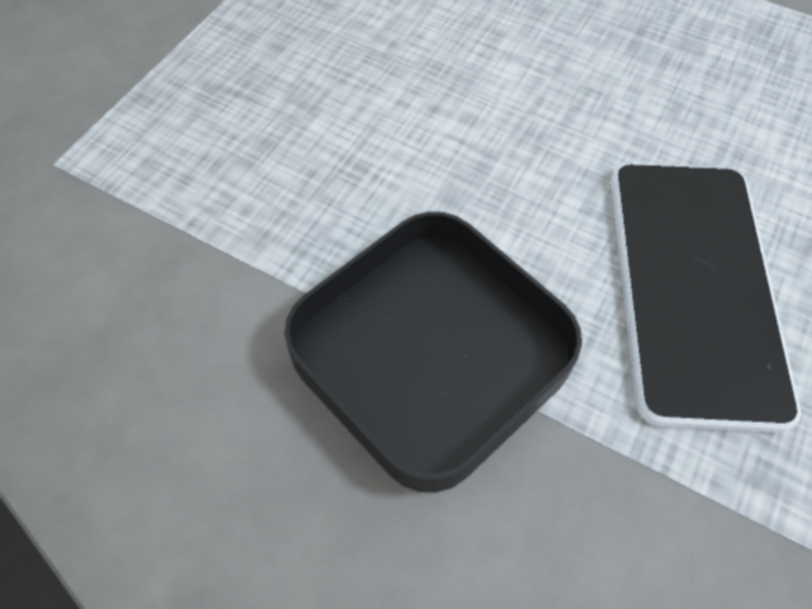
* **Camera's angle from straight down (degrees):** 29
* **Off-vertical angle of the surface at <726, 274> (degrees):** 90
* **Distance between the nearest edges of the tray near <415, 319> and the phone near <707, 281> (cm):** 2.9
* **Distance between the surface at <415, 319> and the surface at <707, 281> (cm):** 15.5
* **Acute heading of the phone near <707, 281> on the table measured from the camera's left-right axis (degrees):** 87
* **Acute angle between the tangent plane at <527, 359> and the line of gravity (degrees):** 90
